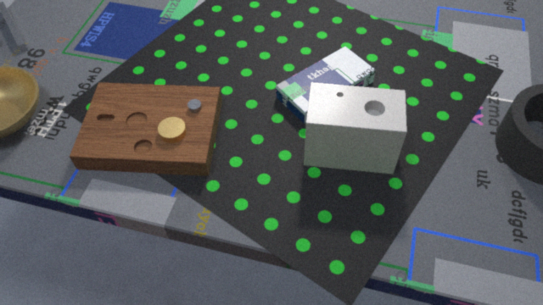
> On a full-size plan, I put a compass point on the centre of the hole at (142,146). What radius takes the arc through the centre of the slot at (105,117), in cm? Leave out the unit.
6.3
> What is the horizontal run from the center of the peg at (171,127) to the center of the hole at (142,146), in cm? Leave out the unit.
3.5
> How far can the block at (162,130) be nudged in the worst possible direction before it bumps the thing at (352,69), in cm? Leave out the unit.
6.4
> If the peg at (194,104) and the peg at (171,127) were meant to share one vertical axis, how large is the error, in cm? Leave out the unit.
4.0
